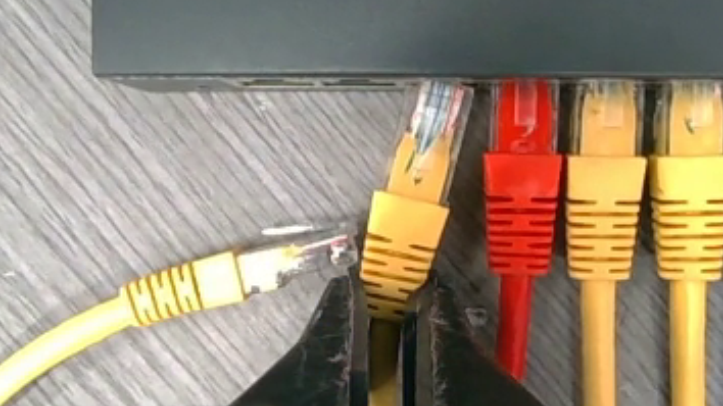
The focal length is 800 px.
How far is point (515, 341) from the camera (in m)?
0.144
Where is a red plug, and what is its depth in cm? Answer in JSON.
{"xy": [523, 162], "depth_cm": 13.6}
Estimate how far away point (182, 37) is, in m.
0.128
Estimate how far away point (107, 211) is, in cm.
15.6
